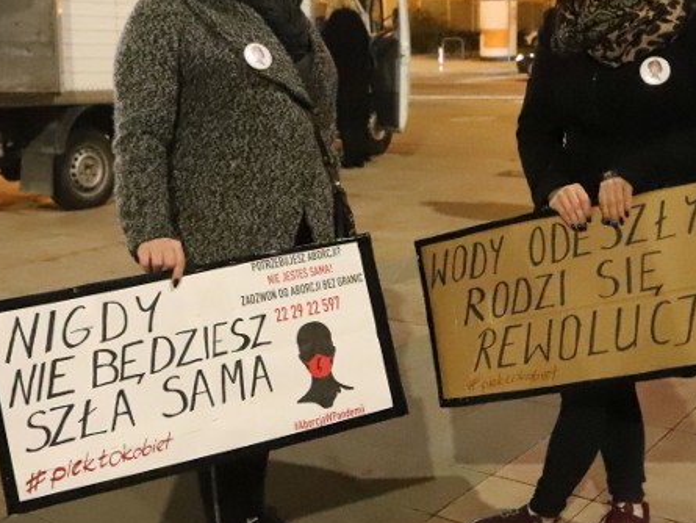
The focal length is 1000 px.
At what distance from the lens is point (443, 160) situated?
1157 centimetres

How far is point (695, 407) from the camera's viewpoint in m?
4.16

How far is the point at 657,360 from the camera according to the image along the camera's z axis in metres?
2.63

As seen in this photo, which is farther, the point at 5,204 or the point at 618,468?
the point at 5,204

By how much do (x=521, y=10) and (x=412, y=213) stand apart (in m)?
42.7

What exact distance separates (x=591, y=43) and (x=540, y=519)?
1.42m

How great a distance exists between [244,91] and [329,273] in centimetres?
54

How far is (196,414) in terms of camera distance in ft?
8.53

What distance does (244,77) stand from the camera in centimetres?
255

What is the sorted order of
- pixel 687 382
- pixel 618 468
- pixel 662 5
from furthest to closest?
pixel 687 382 → pixel 618 468 → pixel 662 5

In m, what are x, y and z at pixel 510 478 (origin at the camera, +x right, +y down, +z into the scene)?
(0.57, 0.76, 3.57)

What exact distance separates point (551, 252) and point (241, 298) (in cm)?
85

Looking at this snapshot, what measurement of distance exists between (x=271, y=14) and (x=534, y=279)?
3.34ft

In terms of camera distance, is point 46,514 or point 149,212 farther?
point 46,514

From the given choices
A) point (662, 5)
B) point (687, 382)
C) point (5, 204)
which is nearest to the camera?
point (662, 5)

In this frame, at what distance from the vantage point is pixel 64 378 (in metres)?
2.45

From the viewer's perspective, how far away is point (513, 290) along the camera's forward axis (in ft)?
9.23

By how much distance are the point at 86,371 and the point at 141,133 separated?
0.60 meters

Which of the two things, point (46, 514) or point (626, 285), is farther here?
point (46, 514)

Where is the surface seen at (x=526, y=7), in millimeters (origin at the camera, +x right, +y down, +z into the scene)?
(8774, -12502, 48627)

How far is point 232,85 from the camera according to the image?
8.35ft

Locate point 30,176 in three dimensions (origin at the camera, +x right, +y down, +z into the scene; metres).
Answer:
(-2.70, -0.72, 8.45)

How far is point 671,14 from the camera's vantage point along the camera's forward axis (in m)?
2.47
